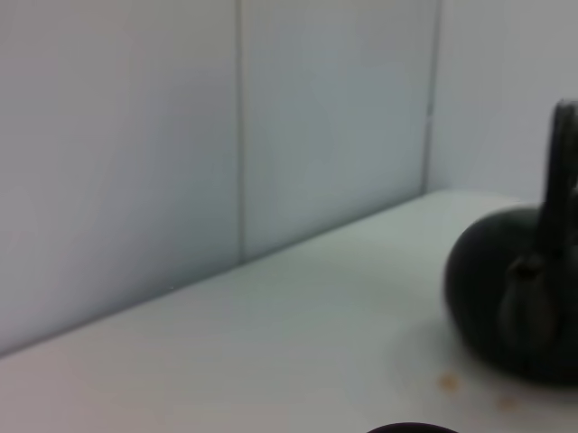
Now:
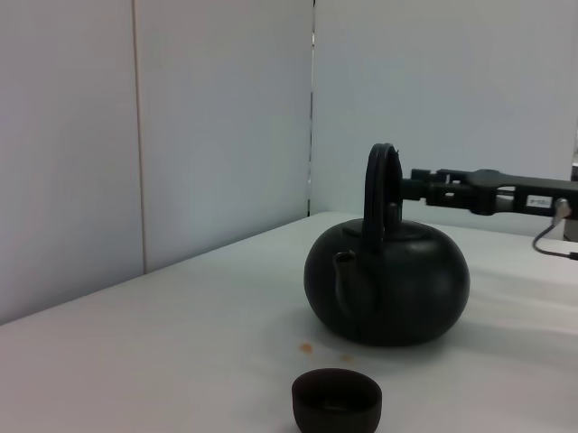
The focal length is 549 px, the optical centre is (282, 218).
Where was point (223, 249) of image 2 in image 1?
[329, 235]
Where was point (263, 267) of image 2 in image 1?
[378, 259]
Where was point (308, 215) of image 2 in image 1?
[423, 192]
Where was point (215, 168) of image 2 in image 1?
[321, 140]
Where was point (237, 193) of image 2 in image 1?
[346, 169]
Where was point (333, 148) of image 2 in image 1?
[459, 114]
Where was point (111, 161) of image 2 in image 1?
[202, 134]
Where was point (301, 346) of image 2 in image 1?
[441, 380]
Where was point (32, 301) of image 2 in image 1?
[115, 297]
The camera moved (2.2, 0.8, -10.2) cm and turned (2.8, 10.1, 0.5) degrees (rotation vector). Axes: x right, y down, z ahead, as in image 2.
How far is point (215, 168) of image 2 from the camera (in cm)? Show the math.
Match in image 1: (321, 140)
Lens distortion: small
Without the rotation = (321, 140) rotated by (-2.8, -10.1, -0.5) degrees = (223, 167)
Disparity in x = 223 - 215 = 8 px, too small to triangulate
Depth by eye ≈ 71.1 cm
